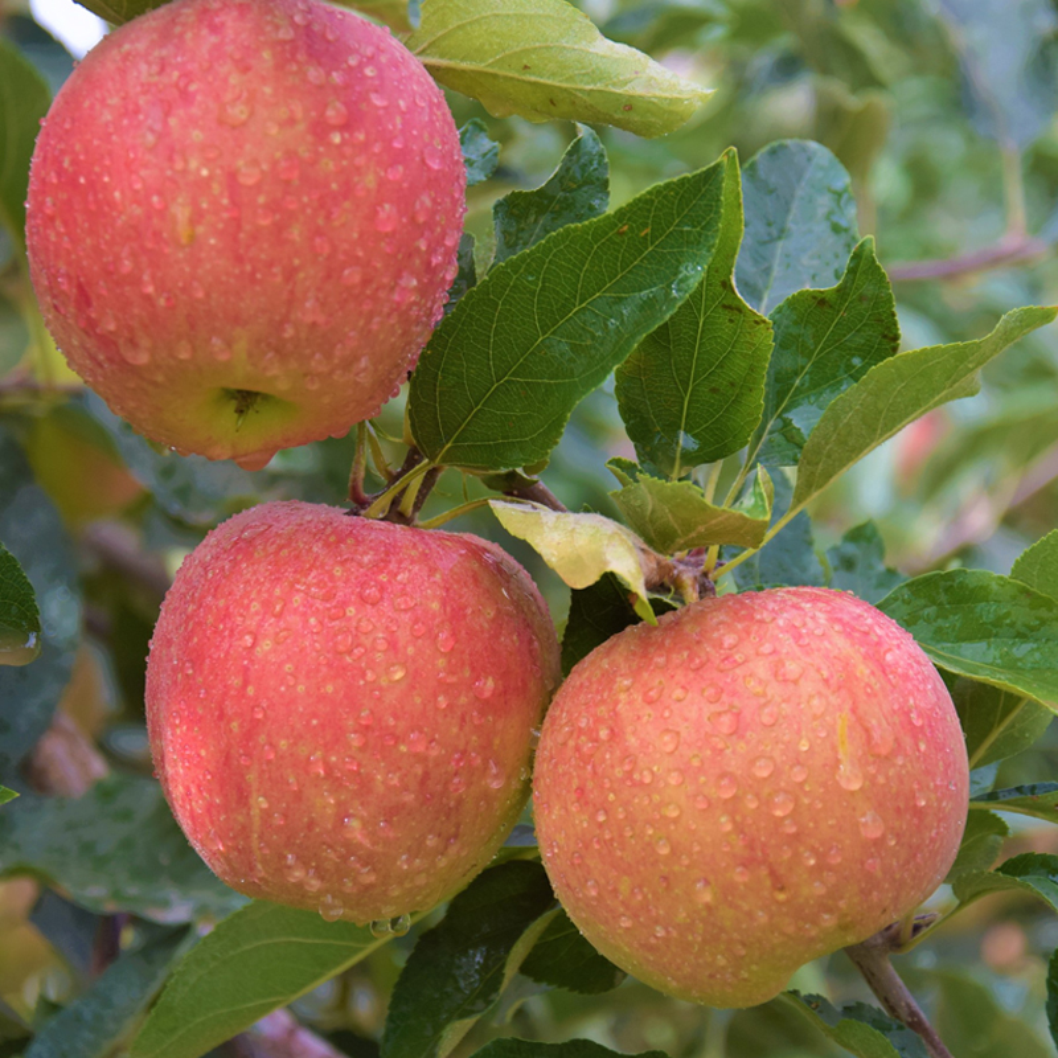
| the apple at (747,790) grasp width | 0.072 meters. |
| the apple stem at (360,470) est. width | 0.003 meters. |
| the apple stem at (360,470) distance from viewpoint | 0.329 meters. |
